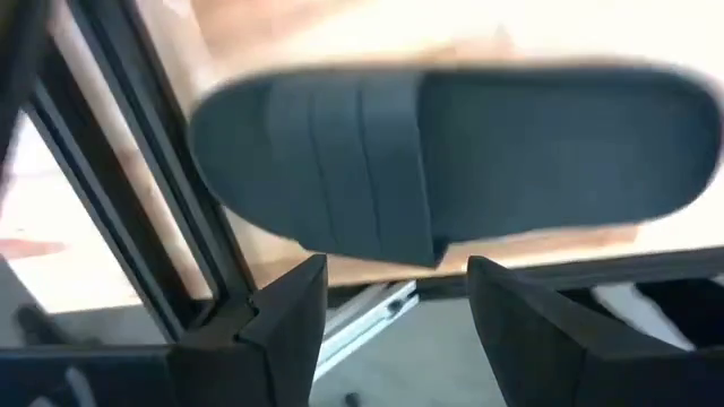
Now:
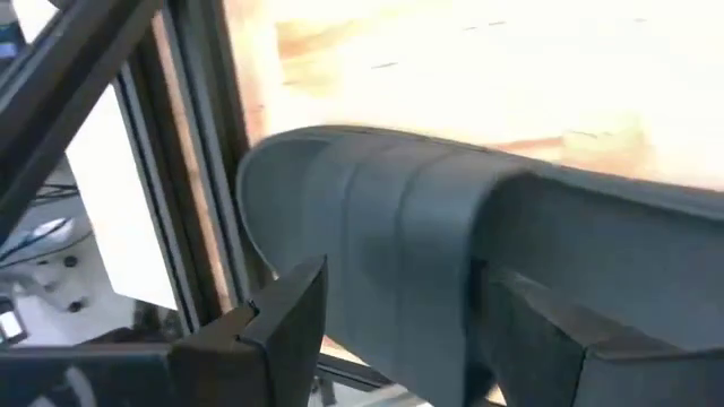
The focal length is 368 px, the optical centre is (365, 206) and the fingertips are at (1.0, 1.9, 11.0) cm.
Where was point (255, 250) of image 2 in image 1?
[220, 210]
